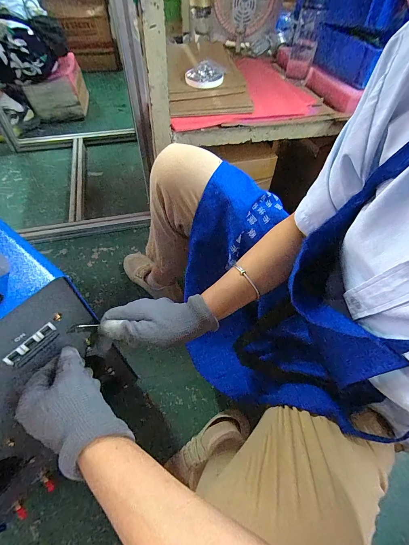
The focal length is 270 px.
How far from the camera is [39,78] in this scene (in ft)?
4.052

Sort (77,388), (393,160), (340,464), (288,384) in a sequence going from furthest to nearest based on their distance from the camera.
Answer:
(288,384) > (340,464) > (77,388) > (393,160)

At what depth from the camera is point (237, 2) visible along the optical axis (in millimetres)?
843

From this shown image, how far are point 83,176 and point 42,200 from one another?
18.3 centimetres

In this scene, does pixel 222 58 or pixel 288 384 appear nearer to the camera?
pixel 288 384

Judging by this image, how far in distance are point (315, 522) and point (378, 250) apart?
0.246m

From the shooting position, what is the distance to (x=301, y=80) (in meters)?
0.778

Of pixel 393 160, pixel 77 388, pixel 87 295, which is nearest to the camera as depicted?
pixel 393 160

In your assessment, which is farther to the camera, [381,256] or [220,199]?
[220,199]

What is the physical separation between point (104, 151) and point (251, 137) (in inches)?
33.88

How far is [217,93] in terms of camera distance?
682 millimetres

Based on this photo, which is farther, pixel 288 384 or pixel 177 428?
pixel 177 428

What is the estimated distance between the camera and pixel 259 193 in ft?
1.500

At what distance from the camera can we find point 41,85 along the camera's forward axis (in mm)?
1258

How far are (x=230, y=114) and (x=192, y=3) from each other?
439 mm

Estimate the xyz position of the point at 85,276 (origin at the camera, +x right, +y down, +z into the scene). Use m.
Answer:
(-0.371, 0.013, 0.841)

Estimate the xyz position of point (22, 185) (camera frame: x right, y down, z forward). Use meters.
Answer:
(-0.741, -0.354, 1.101)

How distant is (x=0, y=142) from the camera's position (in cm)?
125.6

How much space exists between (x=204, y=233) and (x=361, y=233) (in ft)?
0.863

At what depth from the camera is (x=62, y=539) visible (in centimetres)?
51.0

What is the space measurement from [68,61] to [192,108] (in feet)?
3.544

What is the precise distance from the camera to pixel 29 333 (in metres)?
0.275

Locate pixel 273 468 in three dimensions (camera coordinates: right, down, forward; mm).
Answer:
(72, 204, 280)
